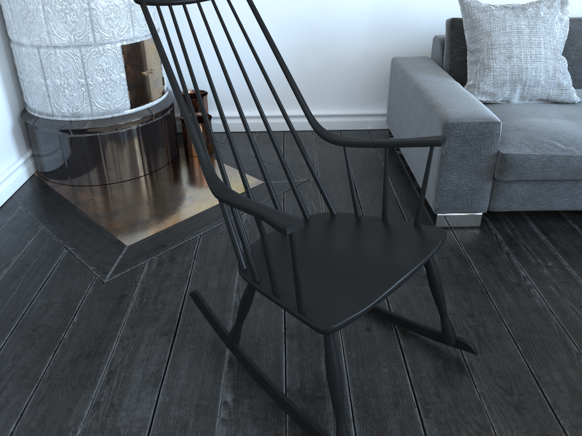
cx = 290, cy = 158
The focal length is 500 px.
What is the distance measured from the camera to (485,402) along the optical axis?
1324 mm

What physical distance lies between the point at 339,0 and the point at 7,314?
217 cm

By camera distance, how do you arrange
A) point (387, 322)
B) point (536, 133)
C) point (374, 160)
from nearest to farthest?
point (387, 322) → point (536, 133) → point (374, 160)

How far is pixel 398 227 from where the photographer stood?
55.7 inches

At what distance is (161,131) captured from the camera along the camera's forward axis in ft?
8.46

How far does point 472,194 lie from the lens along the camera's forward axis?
200cm

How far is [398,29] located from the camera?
9.39ft

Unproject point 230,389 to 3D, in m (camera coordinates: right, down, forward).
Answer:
(-0.17, 0.63, 1.37)

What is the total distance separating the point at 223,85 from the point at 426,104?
133cm

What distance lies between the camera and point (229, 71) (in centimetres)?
295

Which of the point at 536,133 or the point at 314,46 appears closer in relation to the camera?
the point at 536,133

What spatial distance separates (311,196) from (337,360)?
127 cm

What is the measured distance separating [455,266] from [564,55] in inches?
53.3

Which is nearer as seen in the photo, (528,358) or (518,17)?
(528,358)

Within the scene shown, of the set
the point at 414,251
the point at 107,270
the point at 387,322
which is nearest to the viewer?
the point at 414,251

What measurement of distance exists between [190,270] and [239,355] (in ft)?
1.60

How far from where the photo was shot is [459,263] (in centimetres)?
187

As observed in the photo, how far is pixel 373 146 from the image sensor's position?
1414 mm

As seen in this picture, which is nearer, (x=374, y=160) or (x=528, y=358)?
(x=528, y=358)

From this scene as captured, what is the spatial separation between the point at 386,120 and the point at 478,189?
1.02m

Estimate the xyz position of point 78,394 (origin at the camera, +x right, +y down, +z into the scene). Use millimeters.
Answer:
(-577, 644, 1361)

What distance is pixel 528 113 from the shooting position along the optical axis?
219cm

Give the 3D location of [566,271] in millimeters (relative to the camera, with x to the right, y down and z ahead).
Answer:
(1001, 411, 1815)
